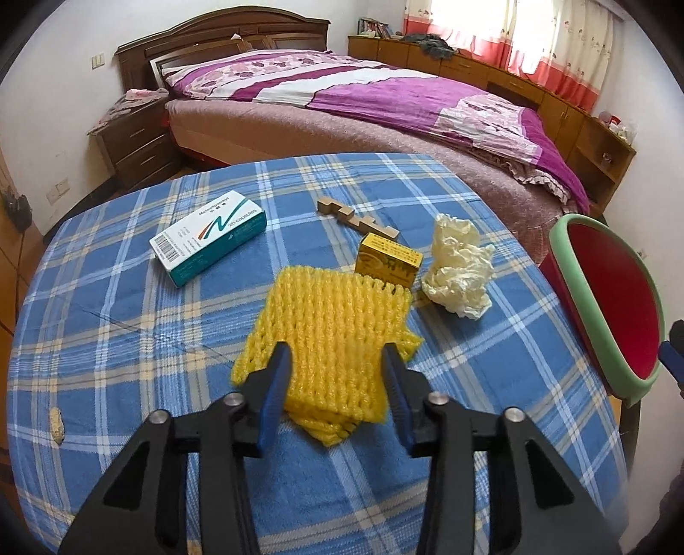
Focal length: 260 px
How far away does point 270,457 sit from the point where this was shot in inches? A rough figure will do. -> 4 inches
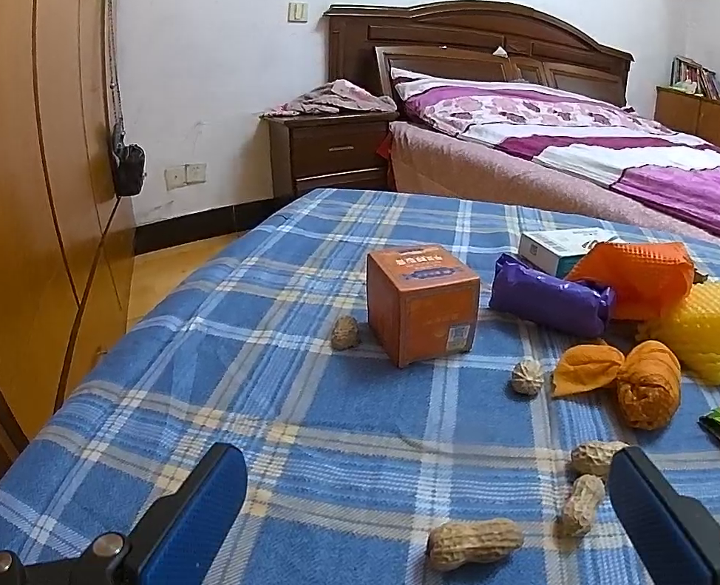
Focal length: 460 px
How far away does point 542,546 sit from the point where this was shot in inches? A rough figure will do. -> 5 inches
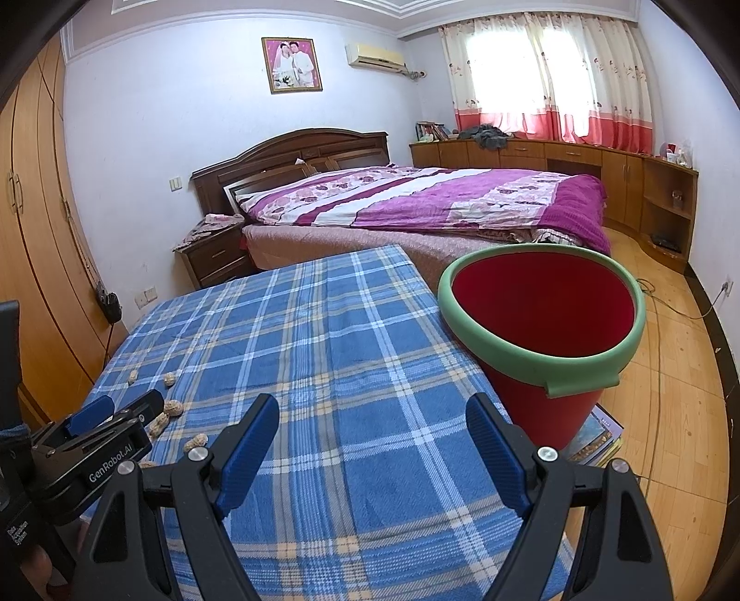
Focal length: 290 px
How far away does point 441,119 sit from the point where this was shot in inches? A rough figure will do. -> 115 inches
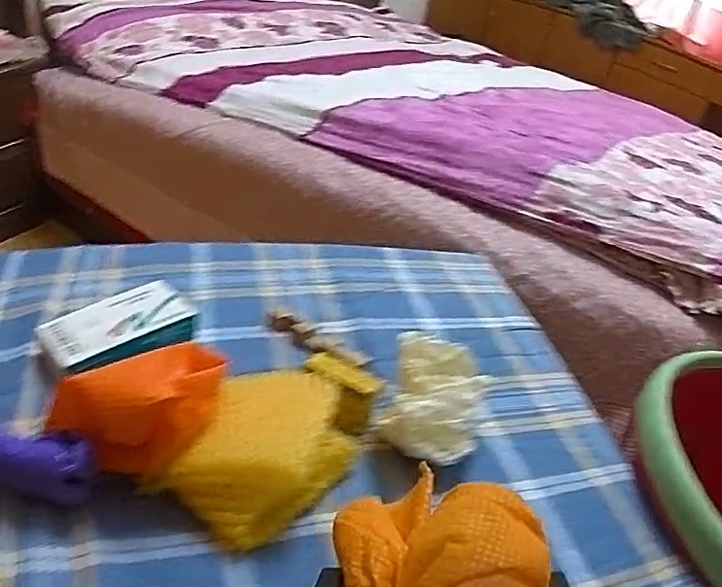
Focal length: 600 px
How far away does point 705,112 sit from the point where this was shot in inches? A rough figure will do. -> 101 inches
